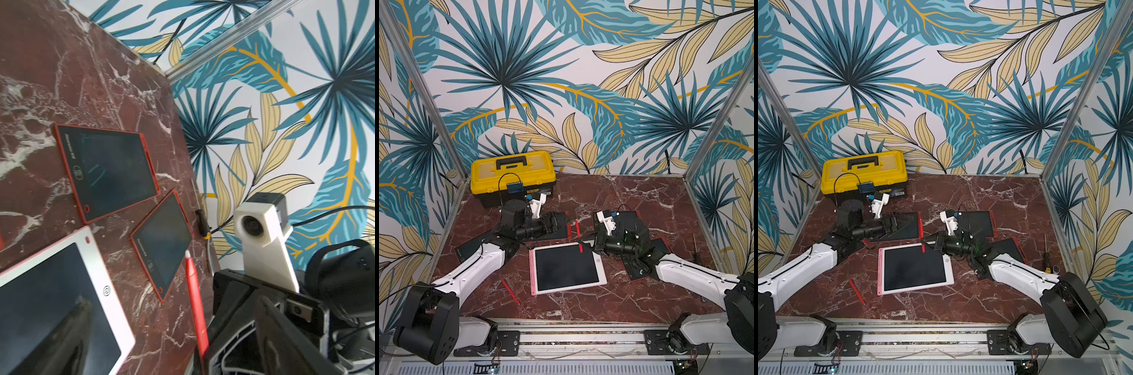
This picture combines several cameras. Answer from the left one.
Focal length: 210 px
Tell me how far it is between the spot at (134, 26) and the stylus at (194, 302). In meters, please.
0.625 m
Tell me how far it is between the spot at (316, 311) and the white tablet at (20, 309). In meters, please.
0.278 m
Tell me how far it is between the spot at (144, 47) and the spot at (360, 269). In meters, please.
0.681 m
Tell me how far it is between the spot at (216, 351) and the spot at (93, 357). In meters, please.
0.203 m
What's the distance to the stylus at (194, 302) from the camera position? In meters, please.
0.134 m
